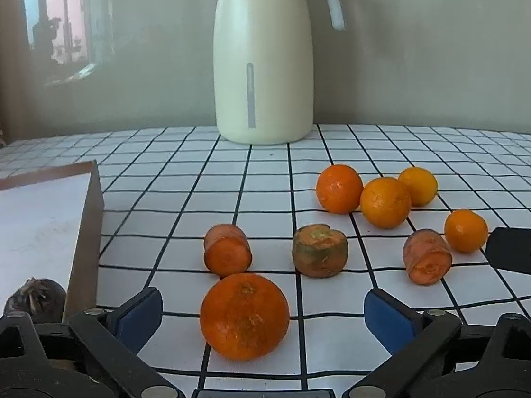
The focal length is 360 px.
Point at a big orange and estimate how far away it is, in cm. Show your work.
Pixel: (386, 202)
Opposite edges: (385, 177), (385, 228)
Apparent span = 228 - 177 = 51 px
Physical span ≈ 3.8 cm
Depth = focal length × physical span / apparent span = 360 × 3.8 / 51 = 26.8 cm
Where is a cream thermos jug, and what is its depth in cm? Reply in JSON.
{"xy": [262, 28], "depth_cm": 38.4}
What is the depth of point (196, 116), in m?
0.572
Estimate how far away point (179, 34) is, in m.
0.515
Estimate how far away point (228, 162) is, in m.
0.400
